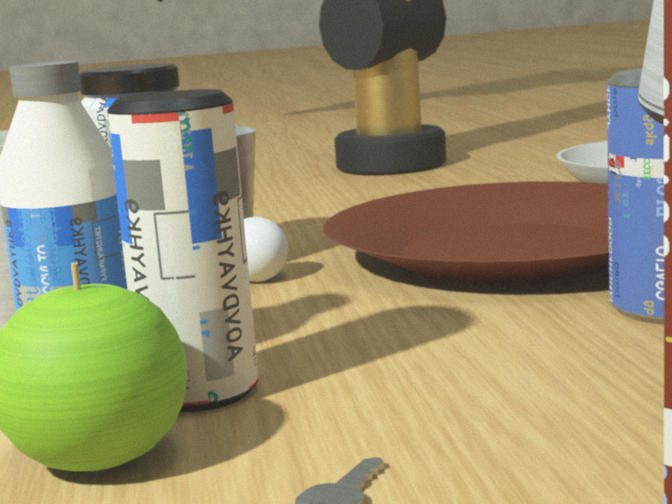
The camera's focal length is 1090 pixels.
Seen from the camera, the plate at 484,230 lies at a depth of 755 millimetres.
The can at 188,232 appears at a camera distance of 450 millimetres.
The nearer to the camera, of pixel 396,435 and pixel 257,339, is pixel 396,435.
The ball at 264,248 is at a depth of 659 millimetres.
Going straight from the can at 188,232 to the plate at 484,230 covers 346 millimetres.
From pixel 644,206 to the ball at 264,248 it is 232 millimetres.
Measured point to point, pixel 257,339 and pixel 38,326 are 185 millimetres apart.
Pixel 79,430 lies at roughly 388 millimetres from the camera.
